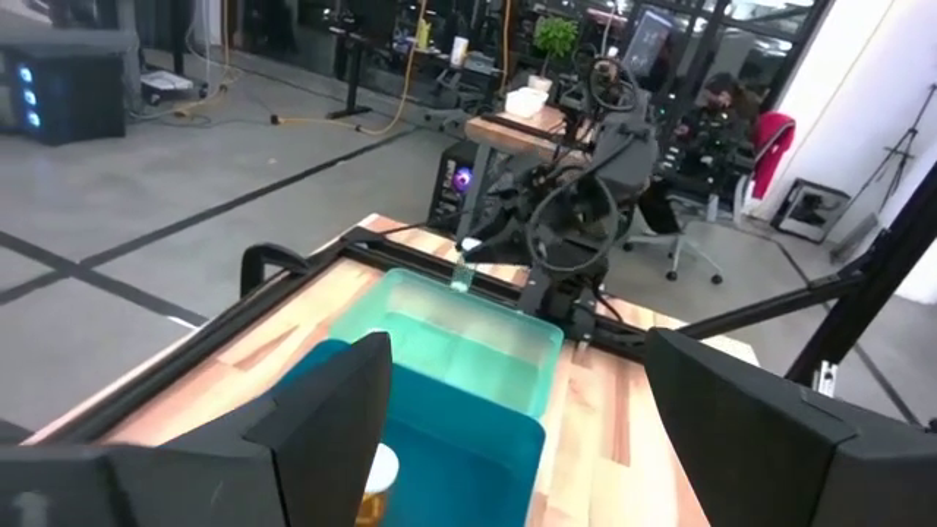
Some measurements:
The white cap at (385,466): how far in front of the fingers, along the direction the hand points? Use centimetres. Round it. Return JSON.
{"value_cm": 22}
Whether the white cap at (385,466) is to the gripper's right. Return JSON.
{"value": false}
